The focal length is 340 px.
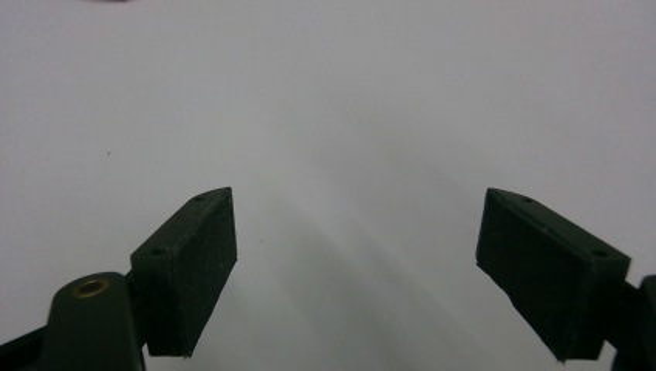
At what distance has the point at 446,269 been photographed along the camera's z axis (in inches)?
5.50

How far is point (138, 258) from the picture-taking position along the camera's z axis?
0.06 metres

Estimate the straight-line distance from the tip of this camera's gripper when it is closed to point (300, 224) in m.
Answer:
0.04

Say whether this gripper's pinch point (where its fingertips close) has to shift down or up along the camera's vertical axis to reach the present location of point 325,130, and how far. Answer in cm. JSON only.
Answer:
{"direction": "up", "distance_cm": 3.3}

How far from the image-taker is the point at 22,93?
15.1 centimetres

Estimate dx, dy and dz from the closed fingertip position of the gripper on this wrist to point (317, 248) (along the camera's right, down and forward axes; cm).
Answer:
(-1.3, 1.9, 2.4)

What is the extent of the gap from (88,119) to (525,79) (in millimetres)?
238

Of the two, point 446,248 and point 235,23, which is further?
point 235,23

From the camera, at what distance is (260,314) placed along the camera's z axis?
0.398 feet

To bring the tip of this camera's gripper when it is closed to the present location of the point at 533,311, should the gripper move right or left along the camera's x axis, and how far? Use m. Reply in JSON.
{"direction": "right", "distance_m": 0.039}

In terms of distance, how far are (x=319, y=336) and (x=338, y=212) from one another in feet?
0.16

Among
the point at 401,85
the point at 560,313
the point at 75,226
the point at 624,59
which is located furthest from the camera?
the point at 624,59

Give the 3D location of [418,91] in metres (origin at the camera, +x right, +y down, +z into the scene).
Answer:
(0.051, -0.052, 0.187)

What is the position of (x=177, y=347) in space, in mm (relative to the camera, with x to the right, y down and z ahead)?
(-30, 33, 67)

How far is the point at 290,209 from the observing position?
0.14 m

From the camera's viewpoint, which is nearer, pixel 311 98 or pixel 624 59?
pixel 311 98

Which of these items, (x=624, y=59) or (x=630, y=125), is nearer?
(x=630, y=125)

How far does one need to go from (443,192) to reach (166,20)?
0.572 ft

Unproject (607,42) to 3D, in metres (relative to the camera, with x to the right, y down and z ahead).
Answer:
(0.199, -0.102, 0.237)

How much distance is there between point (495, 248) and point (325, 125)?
0.331 ft

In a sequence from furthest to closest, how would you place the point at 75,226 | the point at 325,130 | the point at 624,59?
the point at 624,59
the point at 325,130
the point at 75,226

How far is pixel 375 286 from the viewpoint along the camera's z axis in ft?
0.43

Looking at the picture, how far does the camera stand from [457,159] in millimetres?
168

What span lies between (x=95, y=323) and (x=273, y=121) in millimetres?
123

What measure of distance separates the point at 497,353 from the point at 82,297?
5.29 inches

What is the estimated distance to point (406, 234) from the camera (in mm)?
145

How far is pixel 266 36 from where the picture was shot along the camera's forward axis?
0.19 meters
